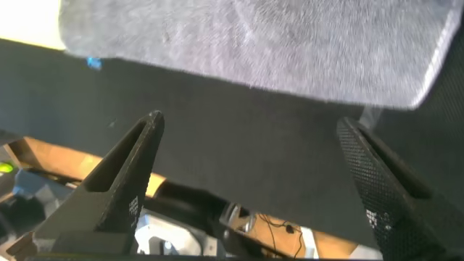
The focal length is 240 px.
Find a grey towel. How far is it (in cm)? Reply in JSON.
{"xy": [254, 43], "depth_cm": 19.9}
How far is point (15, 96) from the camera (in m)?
0.412
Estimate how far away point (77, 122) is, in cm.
38.1
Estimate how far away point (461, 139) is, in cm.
18.7
